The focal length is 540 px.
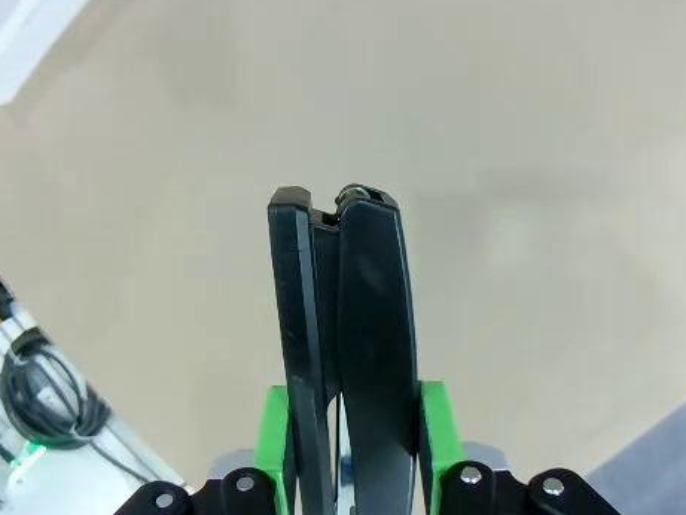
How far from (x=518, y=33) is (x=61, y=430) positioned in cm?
60.2

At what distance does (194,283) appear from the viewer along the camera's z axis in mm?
370

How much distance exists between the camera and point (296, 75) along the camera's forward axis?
32.5 cm

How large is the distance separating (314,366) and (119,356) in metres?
0.317

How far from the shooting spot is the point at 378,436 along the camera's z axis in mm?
136

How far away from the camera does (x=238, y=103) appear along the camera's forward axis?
13.16 inches

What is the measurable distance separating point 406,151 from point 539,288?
0.410ft

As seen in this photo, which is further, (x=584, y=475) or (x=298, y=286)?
(x=584, y=475)

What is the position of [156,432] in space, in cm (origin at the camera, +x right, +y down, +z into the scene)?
(-15.1, 14.1, 40.6)

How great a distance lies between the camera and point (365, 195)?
4.92 inches

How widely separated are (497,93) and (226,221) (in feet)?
0.634

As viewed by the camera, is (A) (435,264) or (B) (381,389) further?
(A) (435,264)

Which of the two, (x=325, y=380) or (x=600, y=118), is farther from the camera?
(x=600, y=118)

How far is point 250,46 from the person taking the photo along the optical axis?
0.324 metres

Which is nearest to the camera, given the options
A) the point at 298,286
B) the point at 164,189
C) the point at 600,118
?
the point at 298,286

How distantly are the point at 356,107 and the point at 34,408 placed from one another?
0.515m

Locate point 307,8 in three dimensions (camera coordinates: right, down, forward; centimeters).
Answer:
(-2.3, -15.6, 31.3)

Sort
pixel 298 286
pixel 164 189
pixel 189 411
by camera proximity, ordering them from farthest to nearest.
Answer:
pixel 189 411 > pixel 164 189 > pixel 298 286

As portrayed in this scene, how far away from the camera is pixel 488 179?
0.328 meters

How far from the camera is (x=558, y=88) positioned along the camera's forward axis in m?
0.307

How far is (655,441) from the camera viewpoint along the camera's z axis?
127.9cm

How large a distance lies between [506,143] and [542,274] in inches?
3.50

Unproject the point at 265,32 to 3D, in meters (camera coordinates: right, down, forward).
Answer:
(-0.049, -0.143, 0.320)
